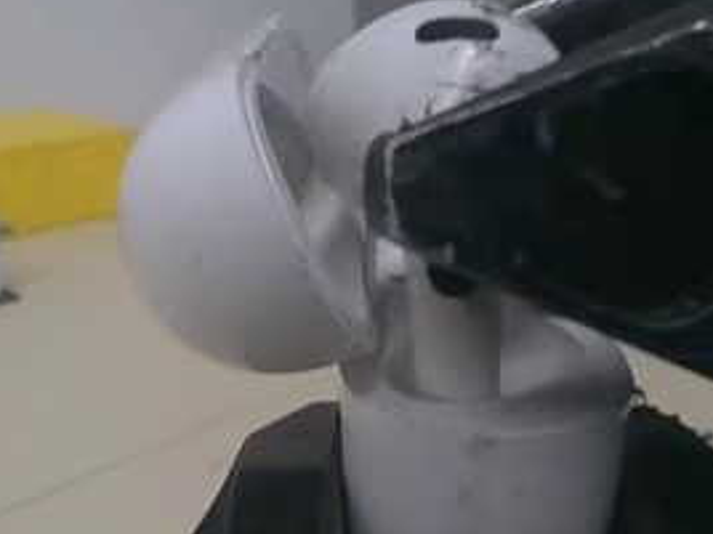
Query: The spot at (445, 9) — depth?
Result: It's about 2.9 in away.
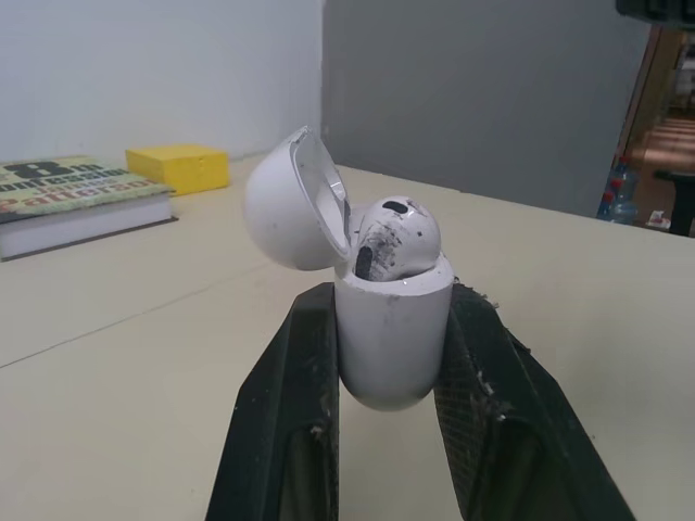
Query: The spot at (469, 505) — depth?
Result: It's about 2.7 in away.
